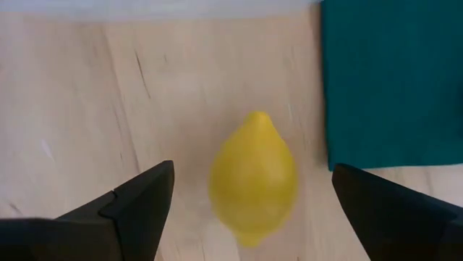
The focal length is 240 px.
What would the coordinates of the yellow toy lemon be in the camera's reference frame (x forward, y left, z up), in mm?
(103, -11, -22)

